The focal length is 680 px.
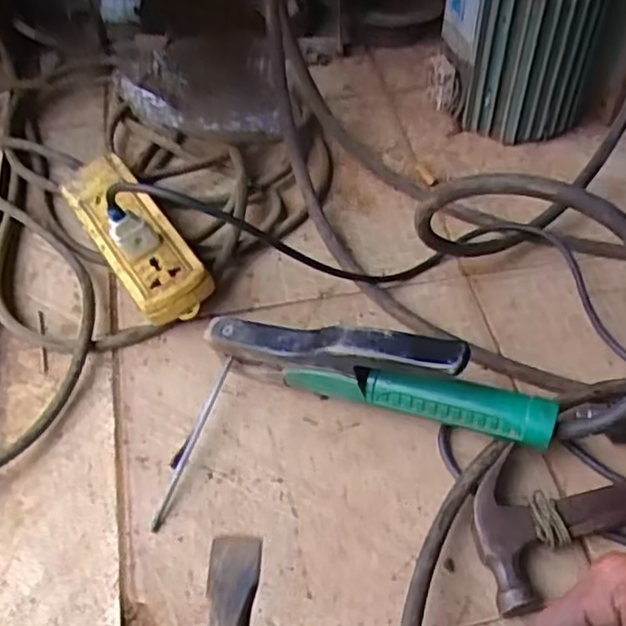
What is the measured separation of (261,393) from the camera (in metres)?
0.536

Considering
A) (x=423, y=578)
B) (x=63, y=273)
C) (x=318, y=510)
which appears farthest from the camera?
(x=63, y=273)

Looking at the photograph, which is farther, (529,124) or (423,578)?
(529,124)

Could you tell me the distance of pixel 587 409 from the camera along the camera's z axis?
48.7 centimetres

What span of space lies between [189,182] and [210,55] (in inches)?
8.07

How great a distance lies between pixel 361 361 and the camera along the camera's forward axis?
45.7cm

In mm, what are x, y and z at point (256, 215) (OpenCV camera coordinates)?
(-50, -89, 676)

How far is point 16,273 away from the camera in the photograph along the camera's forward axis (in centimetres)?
65.3

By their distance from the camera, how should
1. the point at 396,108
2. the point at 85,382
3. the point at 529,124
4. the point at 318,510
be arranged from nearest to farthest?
the point at 318,510, the point at 85,382, the point at 529,124, the point at 396,108

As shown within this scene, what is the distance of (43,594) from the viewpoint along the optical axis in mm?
442

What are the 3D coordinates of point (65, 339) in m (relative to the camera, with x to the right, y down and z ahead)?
(-0.197, 0.025, 0.586)

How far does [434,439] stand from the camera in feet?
1.589

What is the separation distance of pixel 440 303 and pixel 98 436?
29.2 centimetres

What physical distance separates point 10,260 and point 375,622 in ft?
1.500

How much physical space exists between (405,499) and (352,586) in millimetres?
70

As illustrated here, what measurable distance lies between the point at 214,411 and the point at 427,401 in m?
0.163

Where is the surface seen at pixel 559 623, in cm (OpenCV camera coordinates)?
(10.7, 13.5, 27.1)

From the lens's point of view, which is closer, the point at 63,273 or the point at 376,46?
the point at 63,273

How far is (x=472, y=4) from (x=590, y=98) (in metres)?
0.156

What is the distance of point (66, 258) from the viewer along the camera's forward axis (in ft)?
2.099

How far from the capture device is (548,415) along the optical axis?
44.4cm

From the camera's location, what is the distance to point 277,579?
17.08 inches
